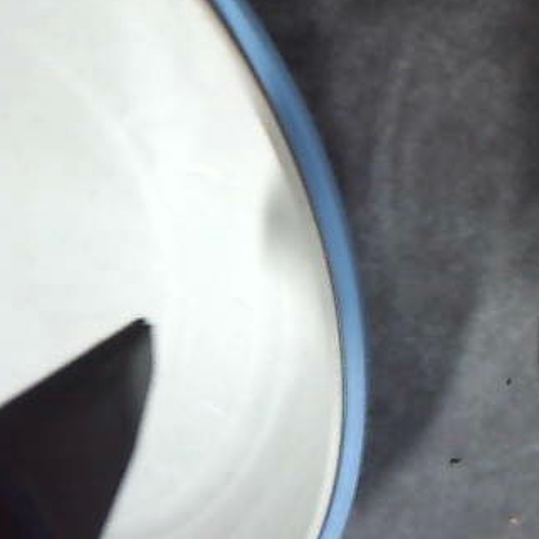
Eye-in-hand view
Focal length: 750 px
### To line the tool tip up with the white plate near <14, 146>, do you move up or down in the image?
up

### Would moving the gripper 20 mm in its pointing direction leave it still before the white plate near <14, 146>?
yes

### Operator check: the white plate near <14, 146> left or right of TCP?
left

